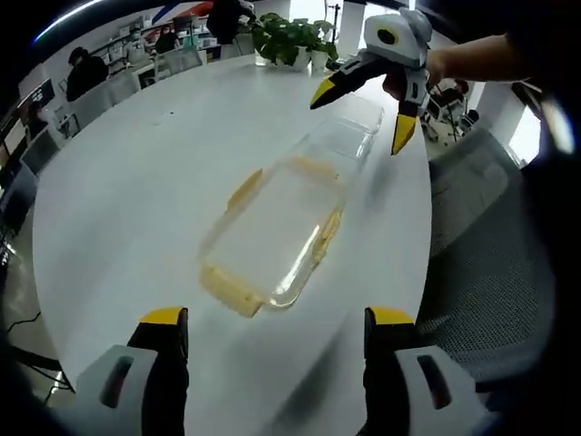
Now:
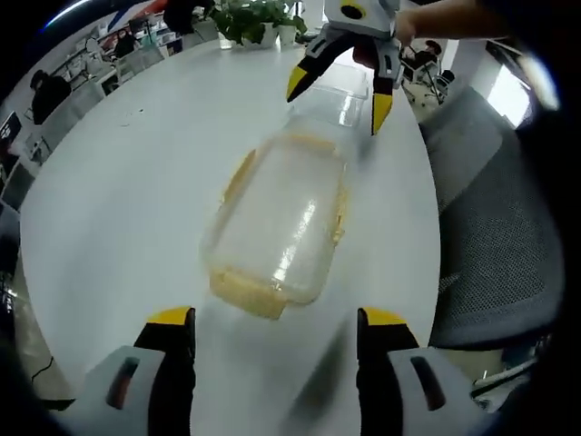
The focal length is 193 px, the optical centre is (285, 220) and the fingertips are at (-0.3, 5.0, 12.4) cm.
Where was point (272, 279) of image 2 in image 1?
[254, 281]
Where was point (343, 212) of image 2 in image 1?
[330, 235]
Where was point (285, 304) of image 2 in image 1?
[261, 305]
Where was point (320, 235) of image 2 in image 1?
[304, 253]
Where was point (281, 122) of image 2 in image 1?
[294, 147]
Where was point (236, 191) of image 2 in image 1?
[240, 203]
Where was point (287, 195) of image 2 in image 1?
[283, 214]
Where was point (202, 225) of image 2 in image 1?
[205, 226]
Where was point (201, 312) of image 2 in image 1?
[192, 305]
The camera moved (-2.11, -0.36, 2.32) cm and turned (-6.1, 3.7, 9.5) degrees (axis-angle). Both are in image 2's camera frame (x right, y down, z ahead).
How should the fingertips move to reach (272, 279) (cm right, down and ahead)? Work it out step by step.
In image 1: (254, 281)
Lens distortion: small
With the camera's turn undone = (254, 281) rotated by (6.1, -3.7, -9.5) degrees = (251, 265)
Parallax in x = 251 - 272 = -21 px
Pixels from centre = 251 - 285 = -34 px
Depth = (focal length * move right - pixels from centre * move ahead) / parallax = (193 * (-2.11) - (-34) * 2.32) / (-21) = (-407.23 - (-78.88)) / (-21) = -328.35 / (-21) = 15.6 cm
Right of the camera = (x - centre x) * depth / focal length = (272 - 285) * 15.6 / 193 = -1.1 cm
Down from the camera = (y - centre y) * depth / focal length = (279 - 220) * 15.6 / 193 = 4.8 cm
From the fingertips = (right, down, depth) - fingertips = (-1.1, 4.8, 15.6) - (-0.3, 5.0, 12.4) = (-0.8, -0.2, 3.2) cm
Between the fingers? no
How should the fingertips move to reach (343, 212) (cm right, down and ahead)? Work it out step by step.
In image 1: (330, 235)
Lens distortion: small
With the camera's turn undone = (330, 235) rotated by (6.1, -3.7, -9.5) degrees = (317, 208)
Parallax in x = 317 - 343 = -26 px
Pixels from centre = 317 - 285 = 32 px
Depth = (focal length * move right - pixels from centre * move ahead) / parallax = (193 * (-2.11) - 32 * 2.32) / (-26) = (-407.23 - 74.24) / (-26) = -481.47 / (-26) = 18.5 cm
Right of the camera ~ 5.8 cm
Down from the camera ~ -0.8 cm
From the fingertips = (right, down, depth) - fingertips = (5.8, -0.8, 18.5) - (-0.3, 5.0, 12.4) = (6.1, -5.8, 6.1) cm
Between the fingers? no
